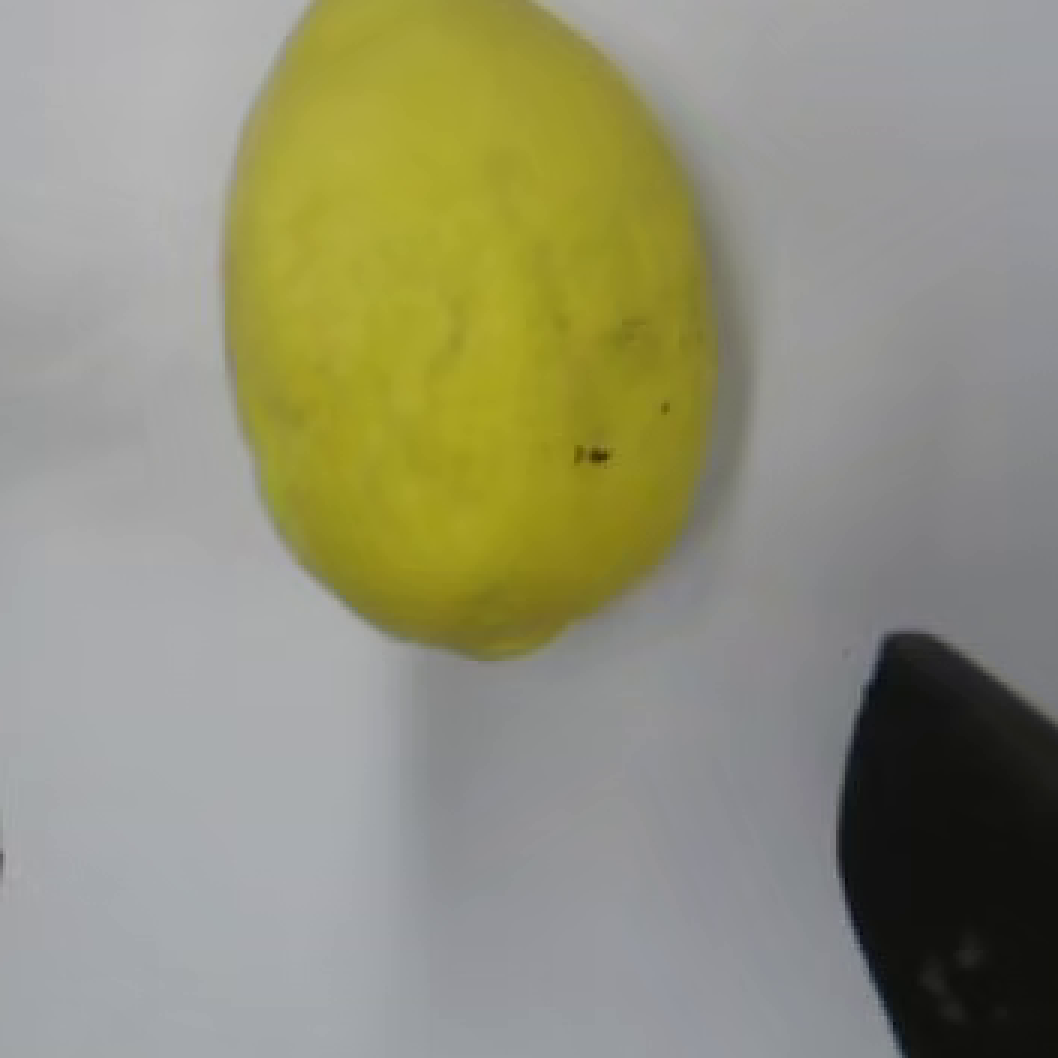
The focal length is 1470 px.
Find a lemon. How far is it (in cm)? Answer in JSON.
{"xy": [470, 311], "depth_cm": 15.8}
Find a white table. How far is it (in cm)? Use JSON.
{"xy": [1032, 157], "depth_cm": 20.9}
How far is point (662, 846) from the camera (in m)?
0.228
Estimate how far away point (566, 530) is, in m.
0.164
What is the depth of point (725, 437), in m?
0.218
